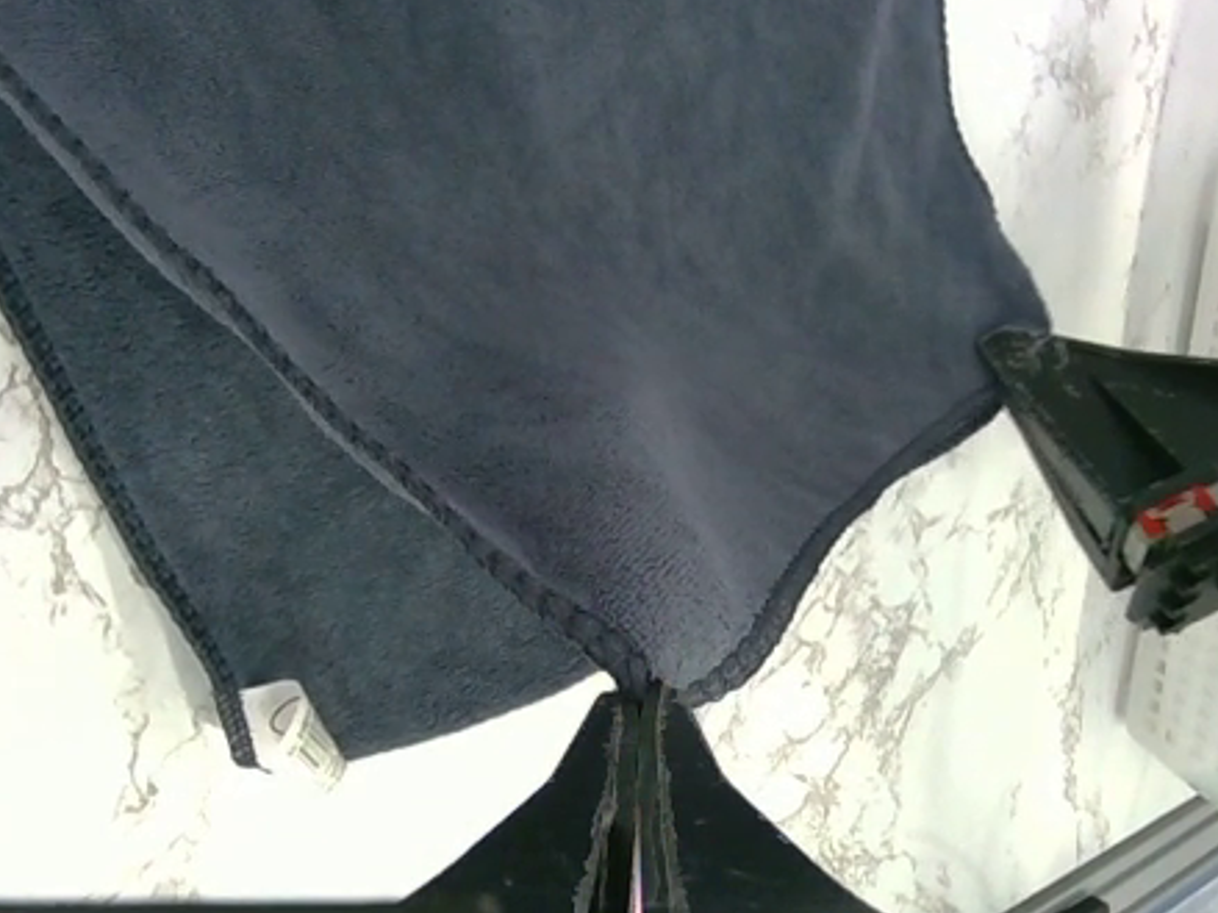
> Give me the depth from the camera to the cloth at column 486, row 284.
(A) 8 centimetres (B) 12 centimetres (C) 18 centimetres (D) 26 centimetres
D
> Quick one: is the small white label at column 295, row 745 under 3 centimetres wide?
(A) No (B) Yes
B
